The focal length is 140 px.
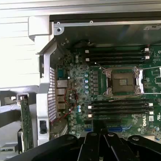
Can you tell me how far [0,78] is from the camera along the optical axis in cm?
39.2

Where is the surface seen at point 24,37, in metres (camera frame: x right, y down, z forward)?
(-0.151, -0.117, 0.394)

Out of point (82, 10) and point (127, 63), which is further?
point (82, 10)

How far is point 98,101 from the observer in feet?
1.18

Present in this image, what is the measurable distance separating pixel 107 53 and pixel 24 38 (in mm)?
227

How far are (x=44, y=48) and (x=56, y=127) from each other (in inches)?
6.11

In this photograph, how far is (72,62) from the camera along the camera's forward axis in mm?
373

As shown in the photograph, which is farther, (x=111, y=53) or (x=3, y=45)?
(x=3, y=45)

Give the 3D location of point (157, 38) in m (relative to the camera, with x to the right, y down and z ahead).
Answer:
(0.175, -0.096, 0.317)

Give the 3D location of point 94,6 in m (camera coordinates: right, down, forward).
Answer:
(0.039, -0.203, 0.391)

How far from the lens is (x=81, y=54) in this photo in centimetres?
37.2

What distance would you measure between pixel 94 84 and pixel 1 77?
0.25 meters

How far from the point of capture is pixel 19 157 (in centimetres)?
7.9

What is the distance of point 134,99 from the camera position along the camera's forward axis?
0.36 m

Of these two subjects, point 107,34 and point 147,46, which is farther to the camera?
point 147,46

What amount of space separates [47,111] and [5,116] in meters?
0.18

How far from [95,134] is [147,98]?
0.963 ft

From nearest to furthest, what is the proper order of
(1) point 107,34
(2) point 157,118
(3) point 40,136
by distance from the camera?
1. (3) point 40,136
2. (1) point 107,34
3. (2) point 157,118

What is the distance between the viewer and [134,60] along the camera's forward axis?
36.3 cm

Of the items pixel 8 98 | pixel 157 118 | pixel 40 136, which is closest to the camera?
pixel 40 136

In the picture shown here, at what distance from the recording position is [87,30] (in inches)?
9.87

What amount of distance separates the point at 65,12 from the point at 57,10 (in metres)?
0.02

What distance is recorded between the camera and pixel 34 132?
0.38m
